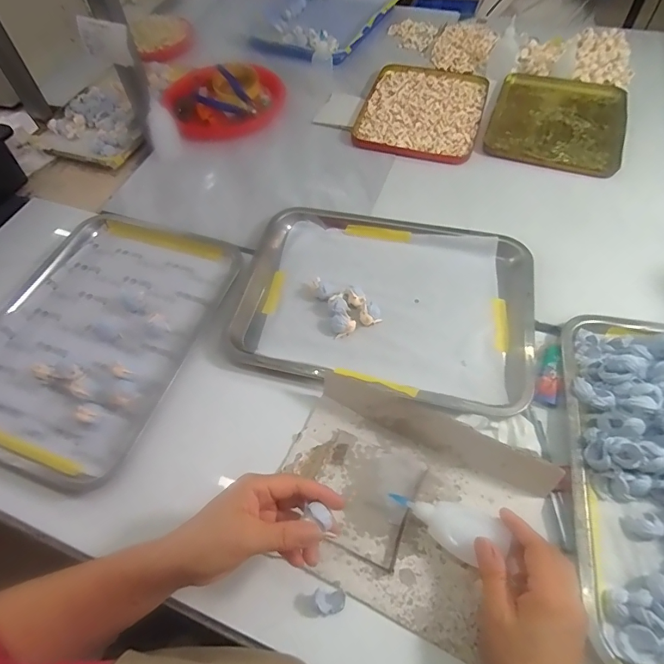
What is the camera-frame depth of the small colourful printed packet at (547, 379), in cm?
48.2
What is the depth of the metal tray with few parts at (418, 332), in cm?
55.2
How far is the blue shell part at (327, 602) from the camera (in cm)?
37.7
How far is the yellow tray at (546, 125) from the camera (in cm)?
73.5
